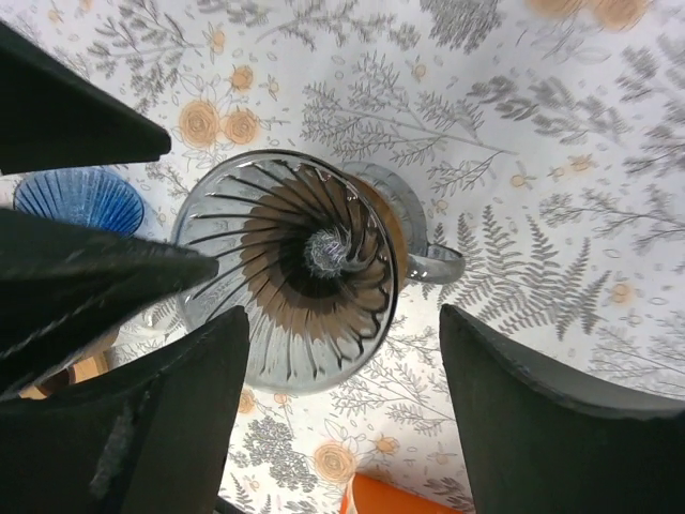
Distance to point (474, 147) exceeds distance to point (125, 292) by how much? -> About 17.4 centimeters.
Which one is less deep in the scene, point (135, 484) or point (634, 156)? -> Point (135, 484).
How far off is point (618, 306) from whoever took this picture? -> About 29.9 centimeters.
What depth would a depth sensor at the camera report for point (26, 255)? -> About 9.3 centimeters.
Is the camera more than 22 centimeters away from point (562, 273)? -> Yep.
Measure point (26, 255) to point (562, 273), straight line. -> About 31.3 centimeters.
Could you tell me how far apart point (135, 484) and point (634, 156) really are? -> About 33.0 centimeters.
